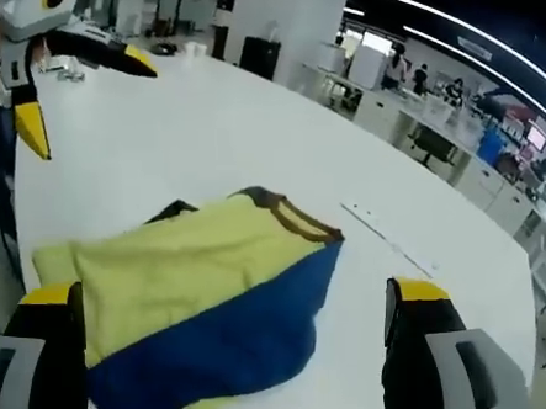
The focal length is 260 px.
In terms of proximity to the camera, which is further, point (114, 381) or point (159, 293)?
point (159, 293)

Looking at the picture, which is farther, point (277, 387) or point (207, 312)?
point (207, 312)

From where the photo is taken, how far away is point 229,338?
10.23 inches

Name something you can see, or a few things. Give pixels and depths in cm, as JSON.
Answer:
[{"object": "garment", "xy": [202, 299], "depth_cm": 30.0}]

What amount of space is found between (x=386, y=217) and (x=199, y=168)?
1.414 ft

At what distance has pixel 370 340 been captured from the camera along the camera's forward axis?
318mm

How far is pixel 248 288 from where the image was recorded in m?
0.333

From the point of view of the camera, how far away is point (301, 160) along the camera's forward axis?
66.2 cm

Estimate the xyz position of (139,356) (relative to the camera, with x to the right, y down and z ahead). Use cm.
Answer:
(-12.8, 16.5, 21.3)

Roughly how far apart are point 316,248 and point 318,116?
72.8 cm

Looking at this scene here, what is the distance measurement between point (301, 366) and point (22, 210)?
0.466m

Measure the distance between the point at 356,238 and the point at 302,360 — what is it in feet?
0.902

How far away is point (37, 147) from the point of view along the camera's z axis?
12.4cm

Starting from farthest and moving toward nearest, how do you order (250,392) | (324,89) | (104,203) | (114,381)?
(324,89), (104,203), (250,392), (114,381)

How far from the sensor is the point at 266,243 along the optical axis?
40.6 cm

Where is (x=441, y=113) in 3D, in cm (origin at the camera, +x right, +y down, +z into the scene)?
(150.1, -70.9, 182.7)

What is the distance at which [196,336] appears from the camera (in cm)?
25.2

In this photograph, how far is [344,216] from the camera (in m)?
0.528
